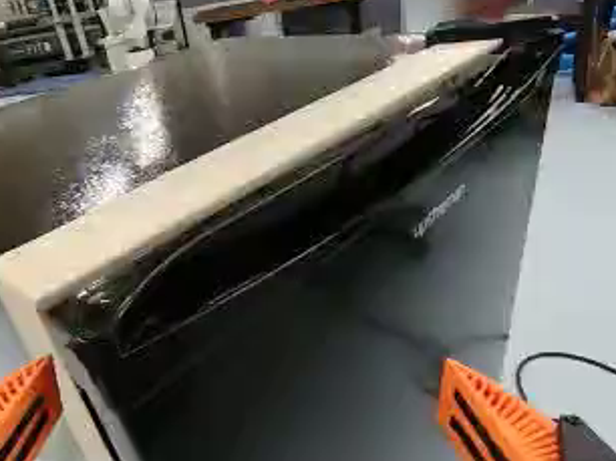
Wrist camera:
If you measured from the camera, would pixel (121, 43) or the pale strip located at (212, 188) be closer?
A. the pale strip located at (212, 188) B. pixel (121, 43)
A. the pale strip located at (212, 188)

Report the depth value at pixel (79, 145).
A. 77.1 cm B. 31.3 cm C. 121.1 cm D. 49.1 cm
B. 31.3 cm

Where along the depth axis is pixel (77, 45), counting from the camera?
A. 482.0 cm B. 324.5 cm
A. 482.0 cm

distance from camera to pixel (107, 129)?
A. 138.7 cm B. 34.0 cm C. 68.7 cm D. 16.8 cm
B. 34.0 cm

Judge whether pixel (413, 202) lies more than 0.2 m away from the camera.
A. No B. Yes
B. Yes

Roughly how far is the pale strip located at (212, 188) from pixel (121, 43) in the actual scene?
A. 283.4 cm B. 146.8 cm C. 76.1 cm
A. 283.4 cm

